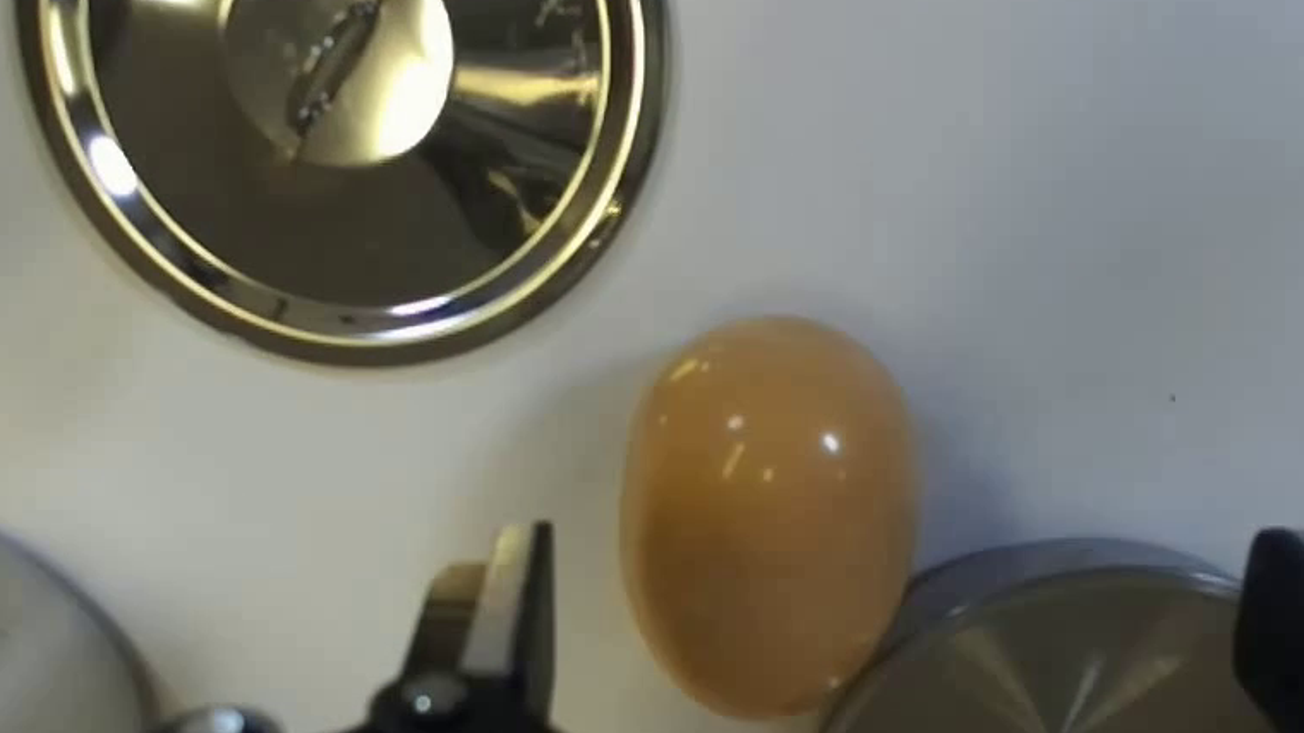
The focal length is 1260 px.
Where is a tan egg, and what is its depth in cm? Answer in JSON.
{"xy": [769, 514], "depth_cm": 17.3}
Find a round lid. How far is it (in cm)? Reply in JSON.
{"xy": [345, 67], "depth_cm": 19.4}
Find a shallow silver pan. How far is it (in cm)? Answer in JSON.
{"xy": [1064, 720], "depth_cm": 20.3}
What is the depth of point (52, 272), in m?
0.211
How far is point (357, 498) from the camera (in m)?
0.221
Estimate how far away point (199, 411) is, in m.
0.218
